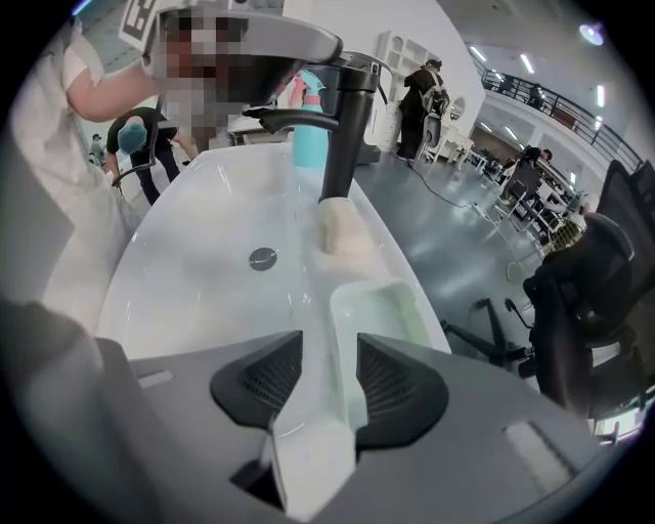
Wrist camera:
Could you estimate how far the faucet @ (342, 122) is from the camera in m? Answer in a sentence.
It's roughly 0.14 meters from the lens.
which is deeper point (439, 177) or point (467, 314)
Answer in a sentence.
I think point (439, 177).
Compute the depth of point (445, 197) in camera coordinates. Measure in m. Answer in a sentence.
It's roughly 1.47 meters from the lens.
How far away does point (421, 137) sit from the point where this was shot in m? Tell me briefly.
1.68 meters or so.
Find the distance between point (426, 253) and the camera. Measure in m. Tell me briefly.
Maybe 0.90 meters.
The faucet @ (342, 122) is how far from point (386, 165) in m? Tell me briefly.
Around 1.97 meters.
